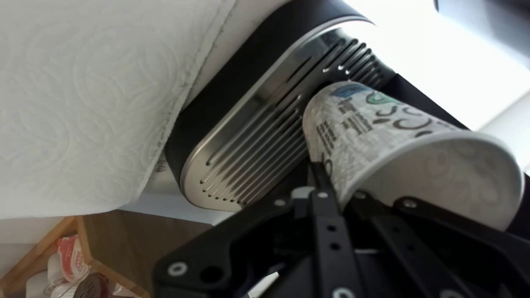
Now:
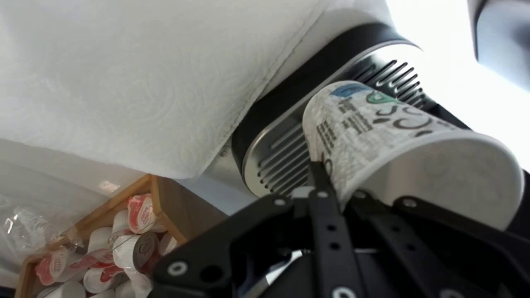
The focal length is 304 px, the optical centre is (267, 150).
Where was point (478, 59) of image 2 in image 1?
[438, 10]
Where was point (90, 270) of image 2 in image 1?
out of view
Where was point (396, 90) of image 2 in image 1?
[348, 71]
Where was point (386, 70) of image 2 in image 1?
[334, 53]
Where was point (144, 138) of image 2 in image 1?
[47, 184]
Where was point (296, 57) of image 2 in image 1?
[219, 51]
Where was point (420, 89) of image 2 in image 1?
[374, 64]
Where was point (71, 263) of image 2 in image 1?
out of view
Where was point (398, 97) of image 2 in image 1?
[351, 78]
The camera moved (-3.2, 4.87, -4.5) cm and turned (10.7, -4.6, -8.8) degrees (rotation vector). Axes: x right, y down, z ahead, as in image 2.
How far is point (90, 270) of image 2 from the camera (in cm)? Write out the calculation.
In image 1: out of view, so can't triangulate
Estimated depth: about 30.1 cm
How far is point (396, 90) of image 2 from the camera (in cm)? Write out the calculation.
In image 1: (348, 71)
Lens distortion: small
Corrected for the turn = (348, 71) rotated by (-10.7, 4.6, 8.8) degrees = (379, 143)
Parallax in y = 143 - 90 = 53 px
Pixels from centre = 143 - 150 = -7 px
Depth = (focal length * move down - pixels from centre * move ahead) / parallax = (304 * 4.87 - (-7) * (-4.5)) / 53 = (1480.48 - 31.5) / 53 = 1448.98 / 53 = 27.3 cm
